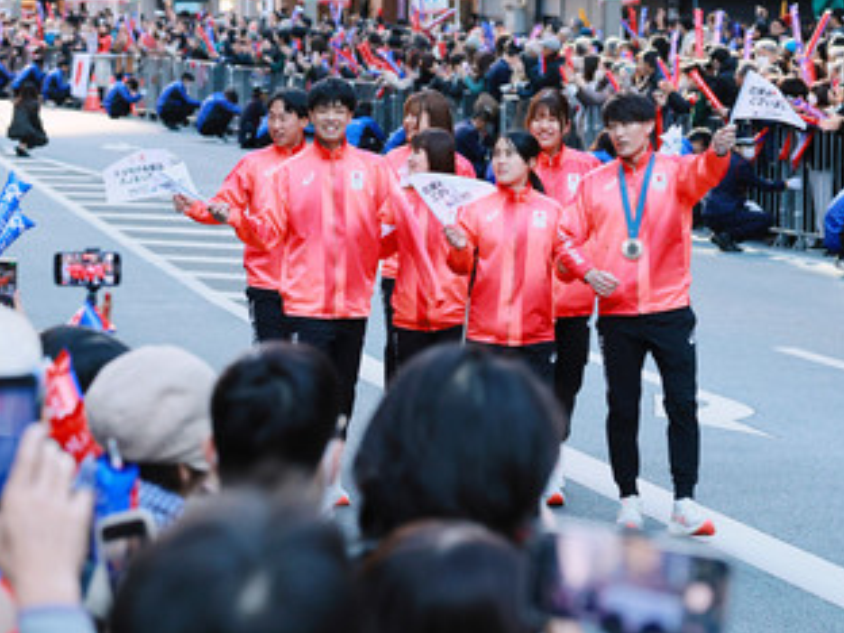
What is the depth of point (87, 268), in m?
8.109
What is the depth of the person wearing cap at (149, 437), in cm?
435.9
